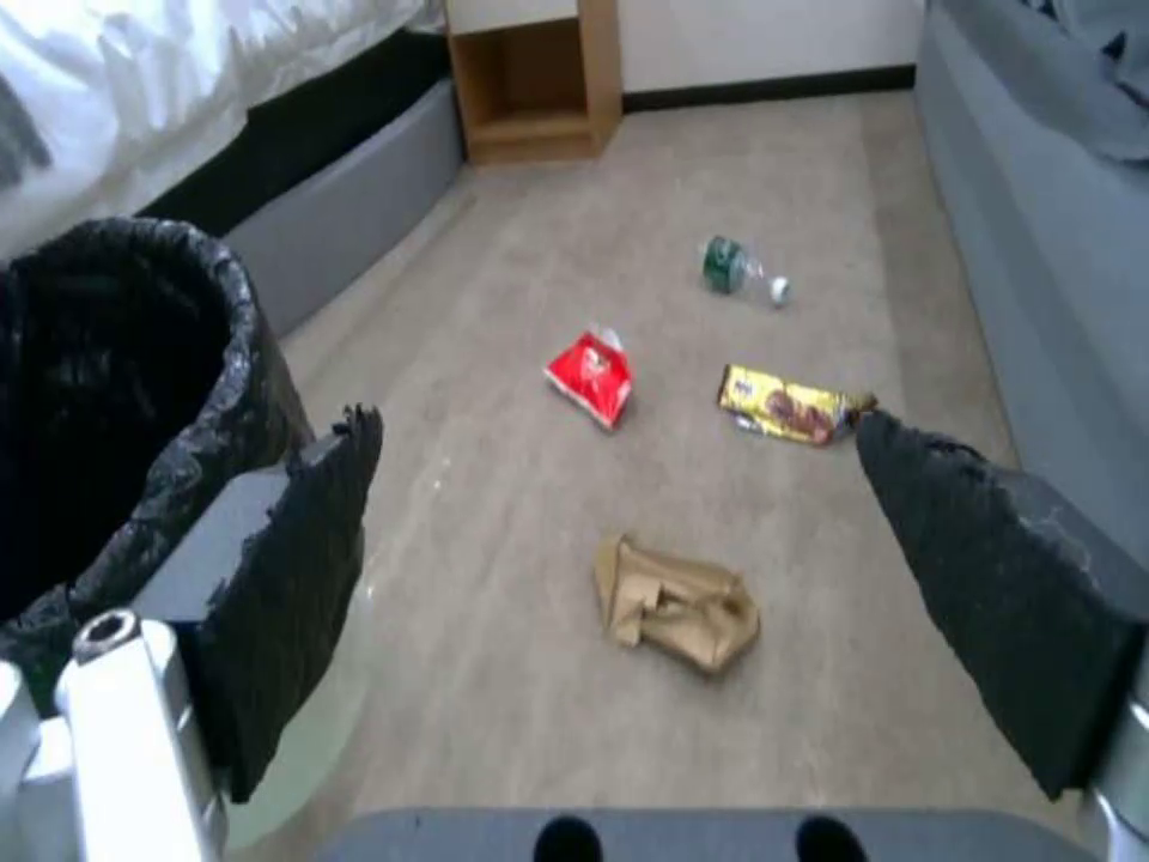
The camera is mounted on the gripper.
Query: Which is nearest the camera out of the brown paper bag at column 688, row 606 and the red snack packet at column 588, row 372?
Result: The brown paper bag.
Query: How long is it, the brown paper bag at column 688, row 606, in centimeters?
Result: Roughly 17.1cm.
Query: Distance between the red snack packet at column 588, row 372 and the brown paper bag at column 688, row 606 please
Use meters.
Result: Roughly 0.372m.
